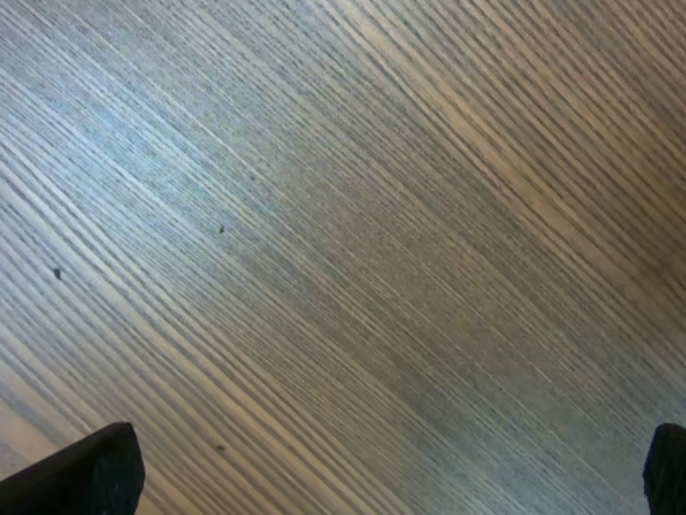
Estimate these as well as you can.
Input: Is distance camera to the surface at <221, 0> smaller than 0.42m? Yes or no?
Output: yes
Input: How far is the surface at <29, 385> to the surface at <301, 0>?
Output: It comes to 0.222m.
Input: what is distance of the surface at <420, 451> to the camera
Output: I'd estimate 0.212m.
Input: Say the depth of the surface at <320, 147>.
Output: Roughly 0.182m.
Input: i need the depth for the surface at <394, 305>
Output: Depth: 0.193m.
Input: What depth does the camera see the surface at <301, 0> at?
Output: Its depth is about 0.168m.
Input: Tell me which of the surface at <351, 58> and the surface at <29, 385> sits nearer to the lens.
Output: The surface at <351, 58>, I think.
